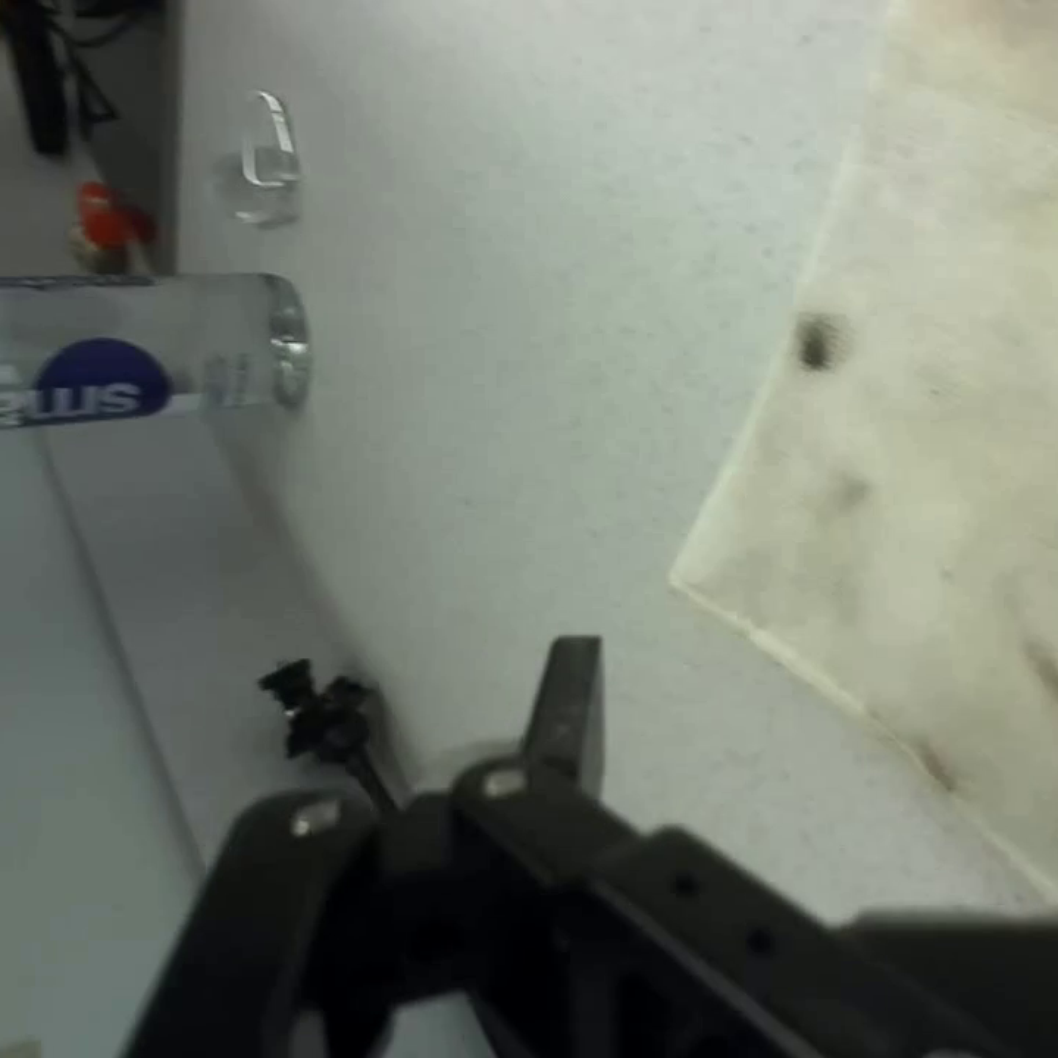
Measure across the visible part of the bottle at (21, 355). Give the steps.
Actual span ~ 7.0 cm
Endpoints: (19, 278), (23, 427)
Span in pixels = sqrt((23 - 19)**2 + (427 - 278)**2) = 149 px
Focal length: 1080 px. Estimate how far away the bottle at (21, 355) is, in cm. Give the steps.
Depth = focal length * actual span / span in pixels = 1080 * 7.0 / 149 = 50.7 cm
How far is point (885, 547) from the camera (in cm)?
27.6
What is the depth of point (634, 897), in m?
0.090
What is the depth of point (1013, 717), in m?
0.252
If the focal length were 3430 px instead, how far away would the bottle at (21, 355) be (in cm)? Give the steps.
Depth = focal length * actual span / span in pixels = 3430 * 7.0 / 149 = 161.1 cm
